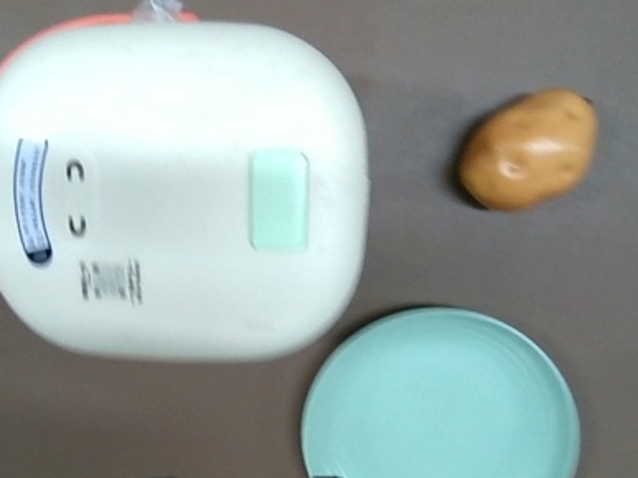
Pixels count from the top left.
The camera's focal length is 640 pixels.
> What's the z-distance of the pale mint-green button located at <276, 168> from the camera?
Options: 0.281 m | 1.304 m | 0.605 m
0.281 m
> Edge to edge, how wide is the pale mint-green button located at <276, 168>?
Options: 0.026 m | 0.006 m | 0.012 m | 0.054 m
0.026 m
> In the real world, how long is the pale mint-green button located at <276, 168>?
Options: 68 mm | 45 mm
45 mm
